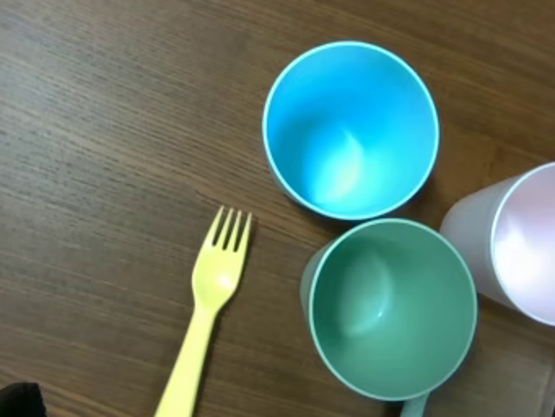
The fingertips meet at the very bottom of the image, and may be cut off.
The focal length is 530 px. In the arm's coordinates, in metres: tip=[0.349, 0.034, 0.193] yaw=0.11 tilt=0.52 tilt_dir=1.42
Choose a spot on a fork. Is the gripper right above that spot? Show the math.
Fork: pixel (222, 254)
Going straight down, the gripper lands at: (246, 297)
Gap right in the picture ≈ -0.014 m
Gap up in the picture ≈ 0.025 m
Picture right, in the arm's axes = (cos(yaw), sin(yaw)) = (cos(0.11), sin(0.11)) = (0.994, 0.110)
Picture up, in the arm's axes = (-sin(yaw), cos(yaw)) = (-0.110, 0.994)
Move = gap right × picture right + gap up × picture up = -0.014 × (0.994, 0.110) + 0.025 × (-0.110, 0.994) = (-0.017, 0.023) m
Goal = tip + move = (0.349, 0.034) + (-0.017, 0.023) = (0.332, 0.057) m
Distance to move = √((-0.017)² + 0.023²) = 0.029 m
Lined up (within 0.02 m)? 0.029 ≥ 0.02, so no
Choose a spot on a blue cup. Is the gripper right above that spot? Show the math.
Blue cup: pixel (352, 131)
Going straight down, the gripper lands at: (246, 297)
Gap right in the picture ≈ 0.059 m
Gap up in the picture ≈ 0.096 m
Picture right, in the arm's axes = (cos(yaw), sin(yaw)) = (cos(0.11), sin(0.11)) = (0.994, 0.110)
Picture up, in the arm's axes = (-sin(yaw), cos(yaw)) = (-0.110, 0.994)
Move = gap right × picture right + gap up × picture up = 0.059 × (0.994, 0.110) + 0.096 × (-0.110, 0.994) = (0.048, 0.102) m
Goal = tip + move = (0.349, 0.034) + (0.048, 0.102) = (0.397, 0.136) m
Distance to move = √(0.048² + 0.102²) = 0.113 m
Lined up (within 0.02 m)? 0.113 ≥ 0.02, so no
